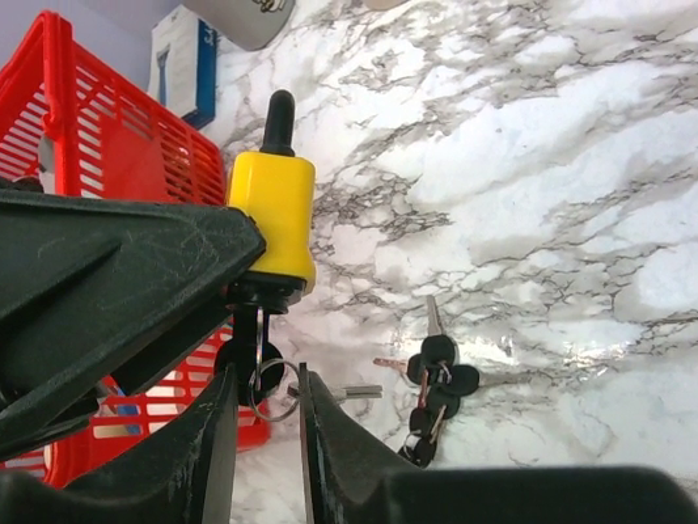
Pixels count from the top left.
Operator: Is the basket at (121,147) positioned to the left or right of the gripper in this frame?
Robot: left
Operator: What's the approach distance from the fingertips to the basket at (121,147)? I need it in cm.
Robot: 36.0
